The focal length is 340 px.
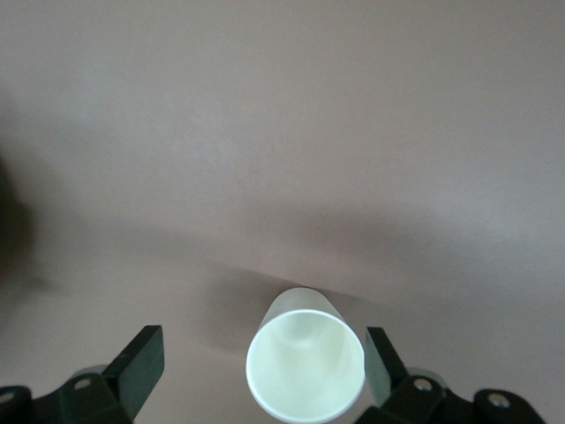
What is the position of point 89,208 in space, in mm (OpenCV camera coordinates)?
(-168, -6, 291)

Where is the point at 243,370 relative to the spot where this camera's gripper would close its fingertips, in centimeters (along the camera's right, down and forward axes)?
(-2.7, 7.6, 14.1)

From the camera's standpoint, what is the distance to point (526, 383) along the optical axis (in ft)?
1.005

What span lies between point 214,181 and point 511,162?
25.2 centimetres

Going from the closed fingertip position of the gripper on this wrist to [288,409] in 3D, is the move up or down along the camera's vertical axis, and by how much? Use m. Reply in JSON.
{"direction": "down", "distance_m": 0.063}

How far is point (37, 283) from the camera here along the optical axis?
298 mm

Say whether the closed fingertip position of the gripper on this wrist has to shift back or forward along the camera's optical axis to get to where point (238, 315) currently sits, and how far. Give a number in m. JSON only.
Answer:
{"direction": "forward", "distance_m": 0.136}

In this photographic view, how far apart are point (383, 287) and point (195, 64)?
0.246 meters

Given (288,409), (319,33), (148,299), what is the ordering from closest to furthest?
(288,409)
(319,33)
(148,299)

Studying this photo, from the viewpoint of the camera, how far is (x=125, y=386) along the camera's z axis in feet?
0.382

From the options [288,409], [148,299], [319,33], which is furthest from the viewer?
[148,299]

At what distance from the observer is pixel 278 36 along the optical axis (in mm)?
277

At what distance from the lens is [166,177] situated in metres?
0.289

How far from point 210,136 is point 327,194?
4.32 inches

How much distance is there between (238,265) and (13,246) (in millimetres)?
197

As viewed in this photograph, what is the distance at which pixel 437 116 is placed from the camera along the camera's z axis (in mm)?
284

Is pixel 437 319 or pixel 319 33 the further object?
pixel 437 319

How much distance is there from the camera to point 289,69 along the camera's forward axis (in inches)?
11.02

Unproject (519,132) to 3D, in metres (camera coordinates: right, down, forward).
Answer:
(0.197, -0.070, 0.285)

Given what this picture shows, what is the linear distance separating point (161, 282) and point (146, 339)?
0.565ft

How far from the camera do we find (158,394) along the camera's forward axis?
0.308 meters

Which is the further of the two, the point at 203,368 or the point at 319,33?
the point at 203,368

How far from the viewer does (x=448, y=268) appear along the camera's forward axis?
29.6 cm

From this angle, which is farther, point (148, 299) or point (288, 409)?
point (148, 299)

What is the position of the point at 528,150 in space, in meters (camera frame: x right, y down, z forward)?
(0.205, -0.055, 0.286)

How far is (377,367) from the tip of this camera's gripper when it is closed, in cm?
5.8

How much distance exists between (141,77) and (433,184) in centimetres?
25.9
